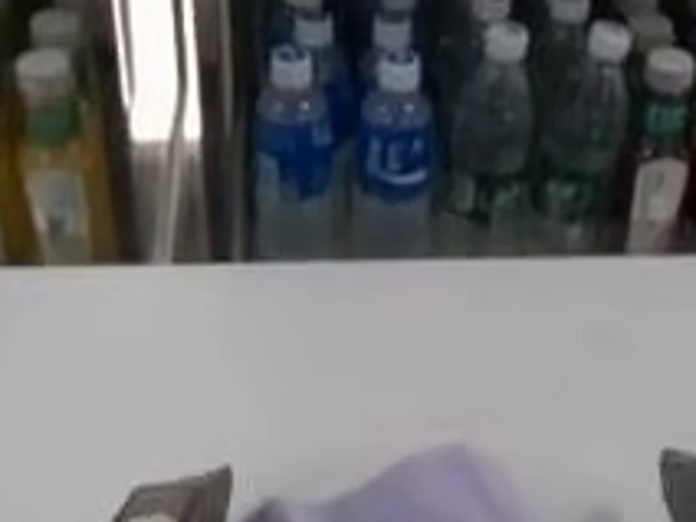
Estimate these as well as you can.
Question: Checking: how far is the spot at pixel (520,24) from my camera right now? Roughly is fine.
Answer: 90 cm from the camera.

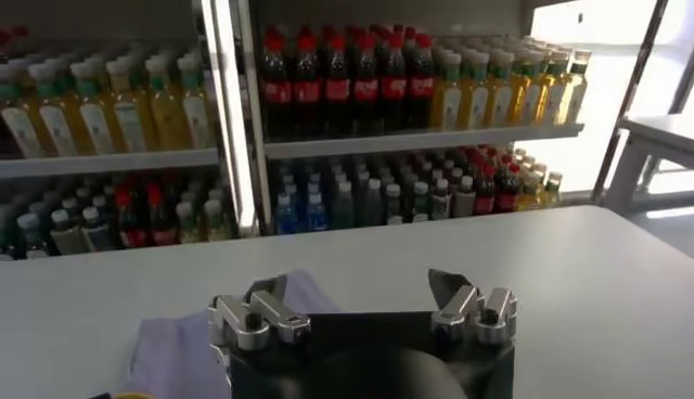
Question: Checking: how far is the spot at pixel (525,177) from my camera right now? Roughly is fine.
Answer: 103 cm from the camera.

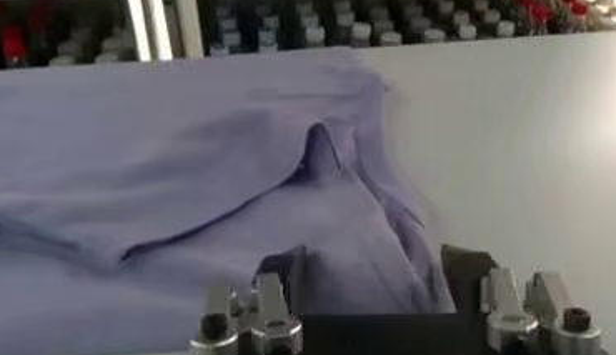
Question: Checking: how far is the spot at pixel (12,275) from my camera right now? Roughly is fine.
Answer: 23 cm from the camera.

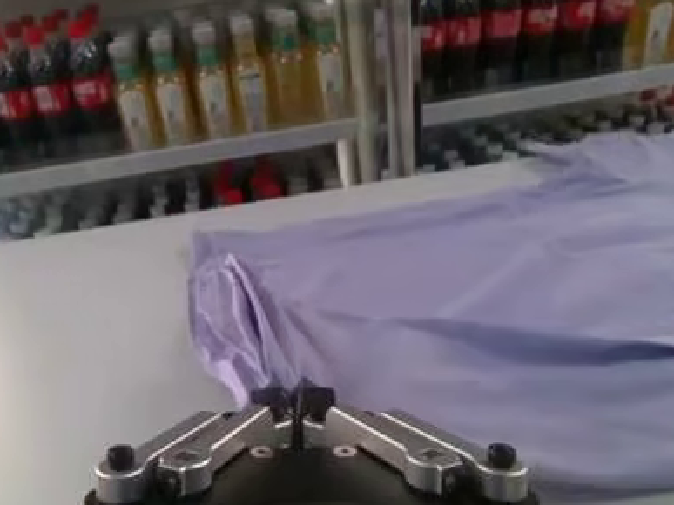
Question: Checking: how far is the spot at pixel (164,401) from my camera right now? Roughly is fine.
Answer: 31 cm from the camera.

